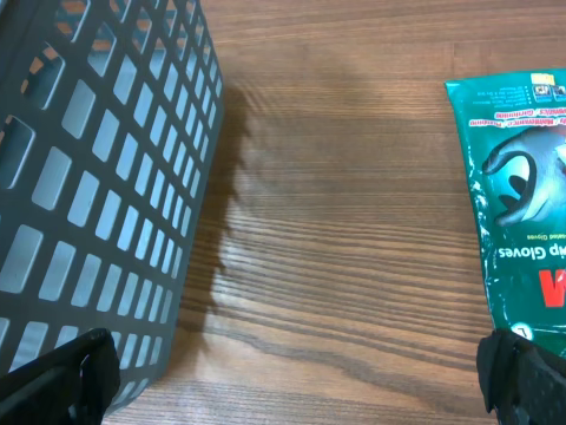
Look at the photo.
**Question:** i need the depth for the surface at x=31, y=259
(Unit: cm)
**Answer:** 16.9

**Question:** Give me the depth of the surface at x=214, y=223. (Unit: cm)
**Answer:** 39.2

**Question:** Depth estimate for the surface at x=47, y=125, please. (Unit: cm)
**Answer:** 16.8

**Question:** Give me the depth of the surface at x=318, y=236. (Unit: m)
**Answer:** 0.365

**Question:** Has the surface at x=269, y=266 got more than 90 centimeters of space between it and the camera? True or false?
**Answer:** false

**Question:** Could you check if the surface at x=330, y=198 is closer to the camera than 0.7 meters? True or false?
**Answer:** true

